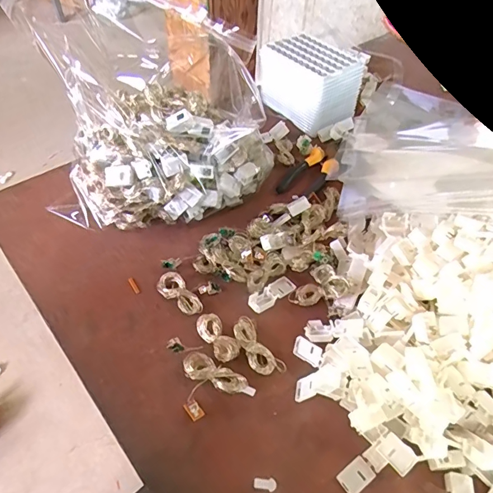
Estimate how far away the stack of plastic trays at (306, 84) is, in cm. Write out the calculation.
Edges: (258, 84), (362, 84)
Actual size ≈ 16.0 cm
Size in pixels = 362 - 258 = 104 px
Focal length ≈ 420 px
Depth = focal length × actual size / size in pixels = 420 × 16.0 / 104 = 64.6 cm
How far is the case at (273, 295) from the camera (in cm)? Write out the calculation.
Edges: (250, 307), (292, 282)
Actual size ≈ 5.3 cm
Size in pixels = √((292 - 250)² + (307 - 282)²) = 49 px
Depth = focal length × actual size / size in pixels = 420 × 5.3 / 49 = 45.4 cm
